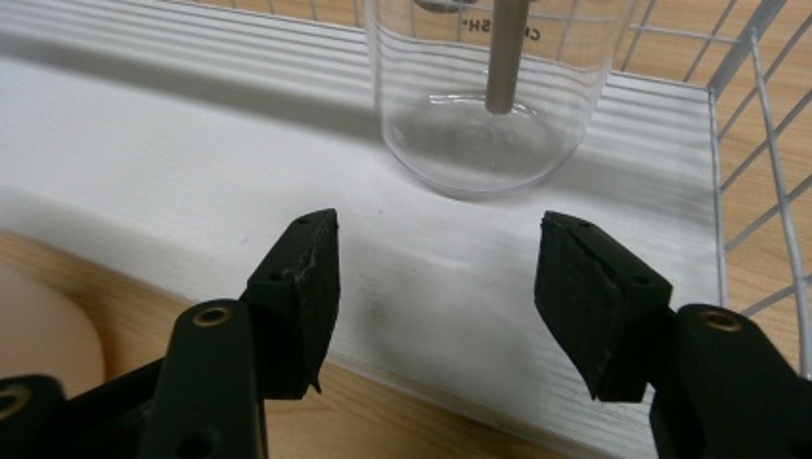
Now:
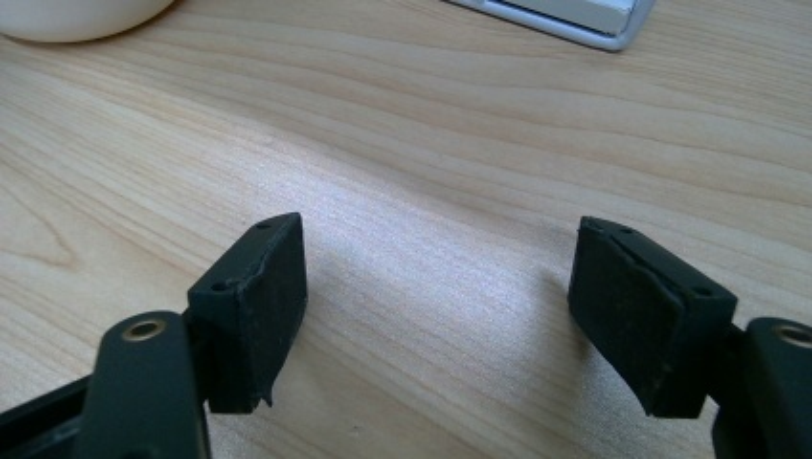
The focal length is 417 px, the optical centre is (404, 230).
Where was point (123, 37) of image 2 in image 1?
out of view
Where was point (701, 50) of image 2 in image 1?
out of view
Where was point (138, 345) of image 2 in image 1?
on the gripper
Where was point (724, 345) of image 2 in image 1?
on the gripper
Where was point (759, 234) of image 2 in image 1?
out of view
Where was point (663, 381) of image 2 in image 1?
on the gripper
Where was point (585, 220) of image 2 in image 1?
on the gripper
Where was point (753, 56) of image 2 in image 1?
out of view
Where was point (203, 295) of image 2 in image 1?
on the gripper
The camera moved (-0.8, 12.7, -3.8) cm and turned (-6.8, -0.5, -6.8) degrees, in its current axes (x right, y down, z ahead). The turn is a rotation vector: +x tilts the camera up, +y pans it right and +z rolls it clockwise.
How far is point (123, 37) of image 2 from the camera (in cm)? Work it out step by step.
Same point in image 1: out of view, so can't triangulate
Depth by eye ≈ 15.2 cm
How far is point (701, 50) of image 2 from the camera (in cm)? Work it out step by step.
Same point in image 1: out of view, so can't triangulate
Depth by eye ≈ 15.1 cm
